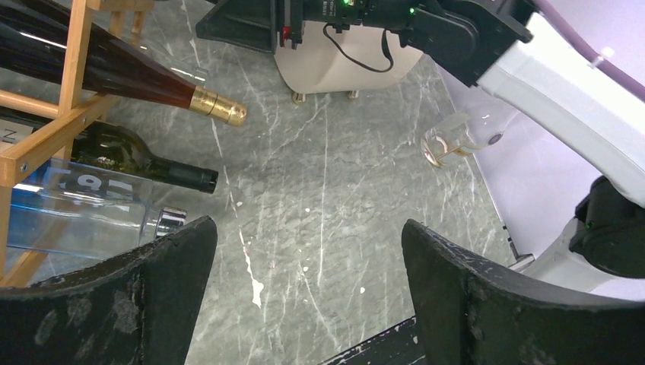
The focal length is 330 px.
The straight-line distance between the gripper tips and the olive-green bottle @ [110, 148] is 29.7cm.
The forward offset of the wine rack @ [77, 110] from the gripper's fingertips along the gripper's axis is 14.6cm.
Aligning the TCP with the wine rack @ [77, 110] requires a shift to the left.
